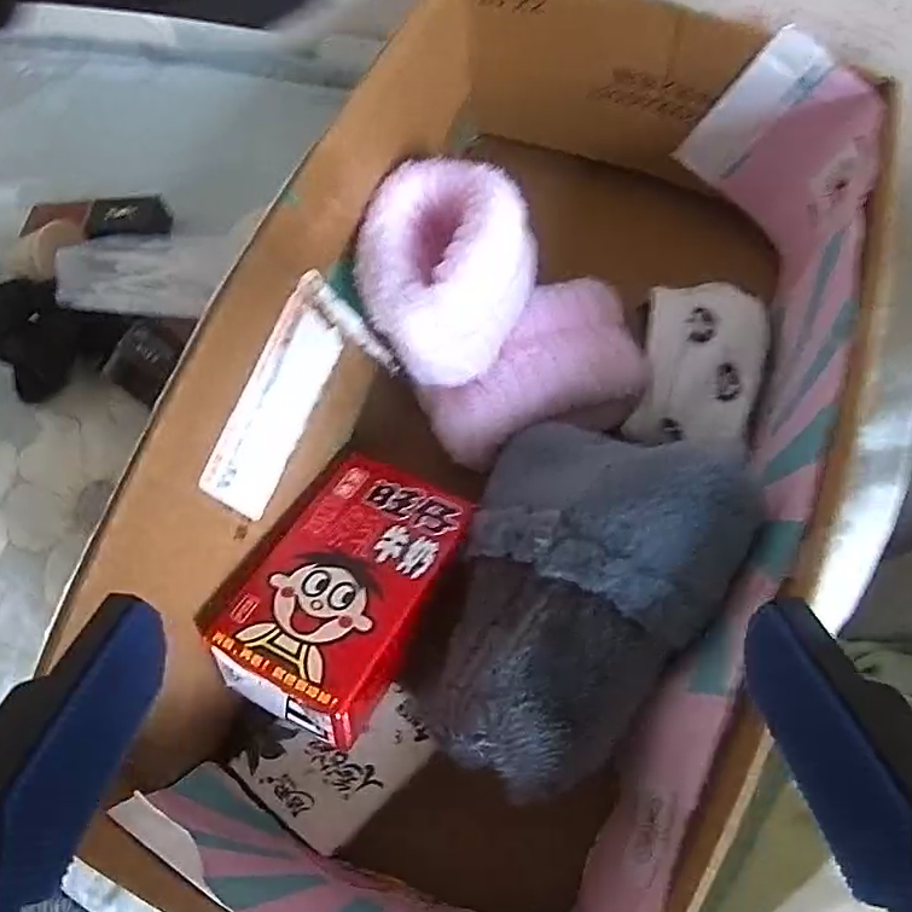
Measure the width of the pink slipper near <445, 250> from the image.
about 0.056m
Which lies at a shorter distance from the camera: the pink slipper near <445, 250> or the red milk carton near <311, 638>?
the red milk carton
